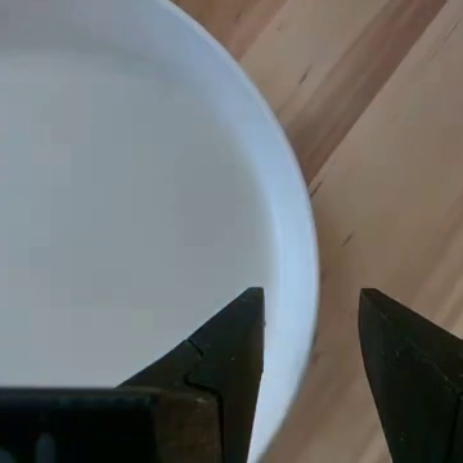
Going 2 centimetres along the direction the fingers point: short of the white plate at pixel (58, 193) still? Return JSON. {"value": true}
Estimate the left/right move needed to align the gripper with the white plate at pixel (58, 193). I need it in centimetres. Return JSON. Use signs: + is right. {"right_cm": -8.2}
